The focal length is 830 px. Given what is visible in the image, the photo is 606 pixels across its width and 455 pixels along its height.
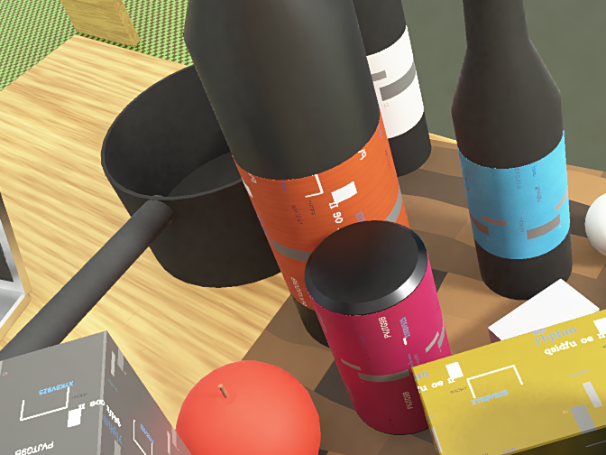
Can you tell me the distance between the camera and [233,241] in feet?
1.92

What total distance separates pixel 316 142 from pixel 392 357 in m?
0.12

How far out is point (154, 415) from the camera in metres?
0.34

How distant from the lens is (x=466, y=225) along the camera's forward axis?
23.68 inches

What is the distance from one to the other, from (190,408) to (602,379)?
0.22 m

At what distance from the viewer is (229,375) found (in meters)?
0.46

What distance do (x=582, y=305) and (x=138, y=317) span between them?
1.043ft

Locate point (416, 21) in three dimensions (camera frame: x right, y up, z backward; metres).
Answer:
(0.142, 0.259, -1.047)

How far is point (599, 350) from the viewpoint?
0.41 m

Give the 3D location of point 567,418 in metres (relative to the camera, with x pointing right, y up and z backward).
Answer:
(0.124, -0.089, -0.392)

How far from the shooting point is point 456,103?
1.522 ft

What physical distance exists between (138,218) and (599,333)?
294 millimetres

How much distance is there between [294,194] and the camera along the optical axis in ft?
1.48

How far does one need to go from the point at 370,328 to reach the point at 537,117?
14.4 cm

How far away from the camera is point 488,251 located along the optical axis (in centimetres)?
52.4

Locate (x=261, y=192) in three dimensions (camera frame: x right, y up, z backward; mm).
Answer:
(-23, 19, -462)

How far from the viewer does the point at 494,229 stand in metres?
0.50
